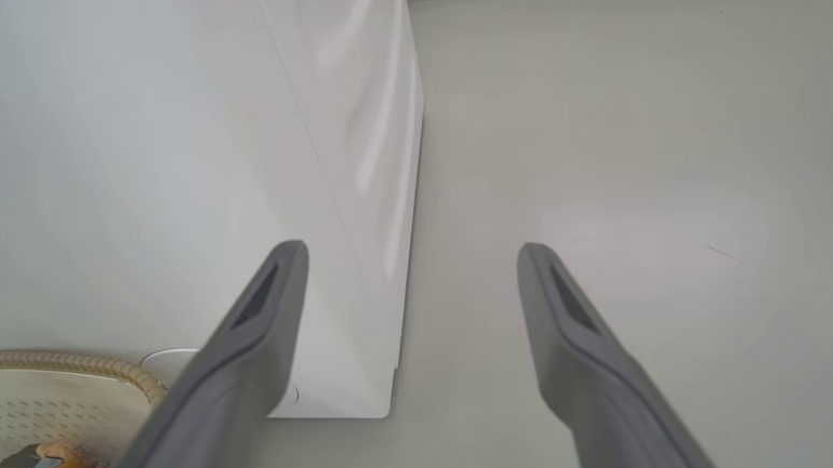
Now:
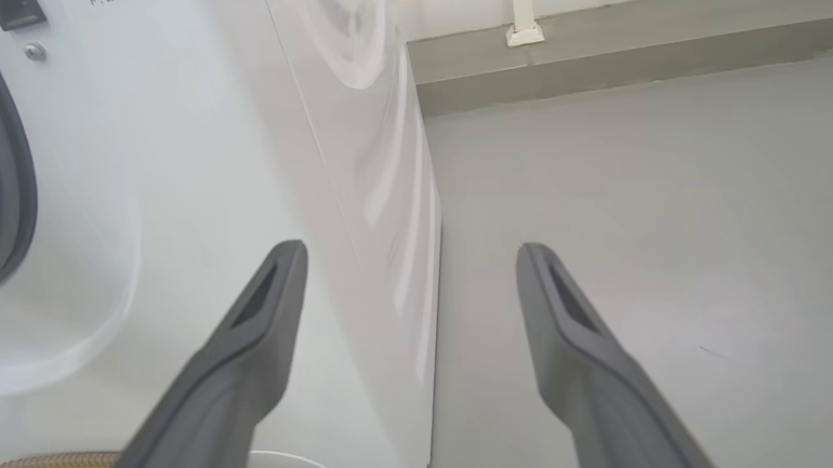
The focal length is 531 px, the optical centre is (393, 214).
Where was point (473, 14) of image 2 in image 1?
out of view
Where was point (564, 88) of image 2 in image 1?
out of view
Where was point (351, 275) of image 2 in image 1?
[290, 123]
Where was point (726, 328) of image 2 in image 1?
[738, 228]
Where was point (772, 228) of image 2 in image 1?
[795, 123]
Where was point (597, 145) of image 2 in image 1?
[601, 32]
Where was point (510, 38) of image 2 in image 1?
out of view
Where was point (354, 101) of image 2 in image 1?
out of view
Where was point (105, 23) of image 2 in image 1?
out of view
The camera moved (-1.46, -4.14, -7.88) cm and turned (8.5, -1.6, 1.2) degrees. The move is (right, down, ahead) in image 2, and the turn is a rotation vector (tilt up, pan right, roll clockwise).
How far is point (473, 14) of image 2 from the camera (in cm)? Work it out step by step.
Match in image 1: out of view, so can't triangulate
Estimated depth ≈ 116.0 cm
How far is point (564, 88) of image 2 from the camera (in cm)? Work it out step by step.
Match in image 1: out of view, so can't triangulate
Estimated depth ≈ 101.3 cm
